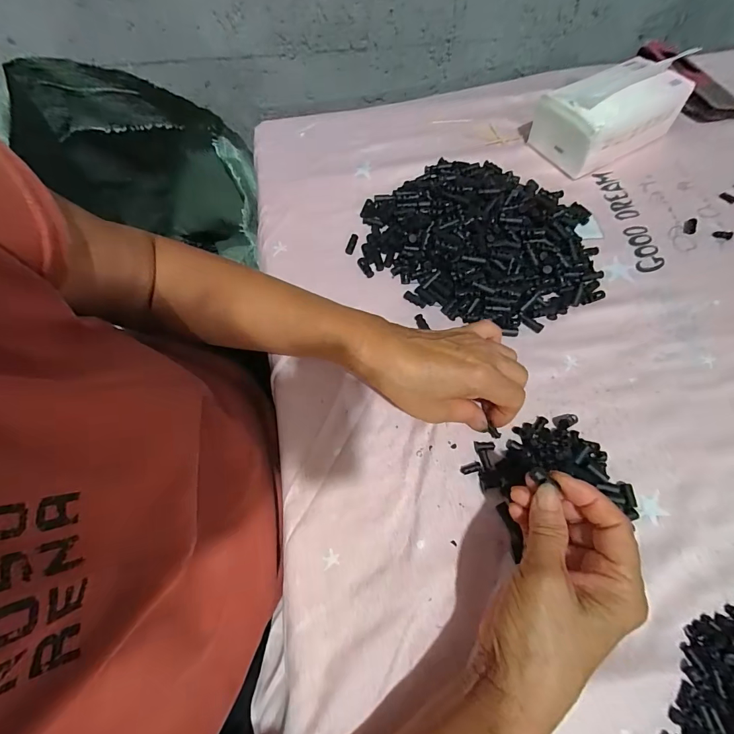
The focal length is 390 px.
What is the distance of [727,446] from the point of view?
0.330 m

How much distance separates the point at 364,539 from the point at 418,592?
0.180 feet

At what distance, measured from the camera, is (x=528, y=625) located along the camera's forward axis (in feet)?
0.691

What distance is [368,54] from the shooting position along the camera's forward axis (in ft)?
2.390

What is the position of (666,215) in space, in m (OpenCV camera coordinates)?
(0.349, -0.177, 0.450)

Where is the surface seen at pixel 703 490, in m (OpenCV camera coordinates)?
(0.274, 0.101, 0.315)

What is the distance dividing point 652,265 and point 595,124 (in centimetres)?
16.8

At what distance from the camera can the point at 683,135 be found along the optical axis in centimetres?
51.6

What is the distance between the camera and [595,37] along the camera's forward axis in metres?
0.737

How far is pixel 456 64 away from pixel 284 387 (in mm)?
780

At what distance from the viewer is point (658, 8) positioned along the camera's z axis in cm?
70.3

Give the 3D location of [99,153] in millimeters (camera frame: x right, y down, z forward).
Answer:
(-418, -334, 604)

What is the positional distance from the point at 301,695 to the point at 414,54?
957 mm

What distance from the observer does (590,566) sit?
0.754 ft

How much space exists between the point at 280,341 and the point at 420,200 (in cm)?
24.8

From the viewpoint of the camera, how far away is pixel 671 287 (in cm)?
40.4

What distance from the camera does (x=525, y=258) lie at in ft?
1.305

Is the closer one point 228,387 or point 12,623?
point 12,623

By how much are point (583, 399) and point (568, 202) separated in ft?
0.808

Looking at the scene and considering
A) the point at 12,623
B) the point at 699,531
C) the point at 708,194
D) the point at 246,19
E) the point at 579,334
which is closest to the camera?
the point at 12,623

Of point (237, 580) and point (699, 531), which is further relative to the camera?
point (699, 531)

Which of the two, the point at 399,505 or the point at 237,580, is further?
the point at 399,505

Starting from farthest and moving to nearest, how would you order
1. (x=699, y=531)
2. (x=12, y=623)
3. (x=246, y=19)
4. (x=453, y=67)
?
(x=453, y=67) > (x=246, y=19) > (x=699, y=531) > (x=12, y=623)
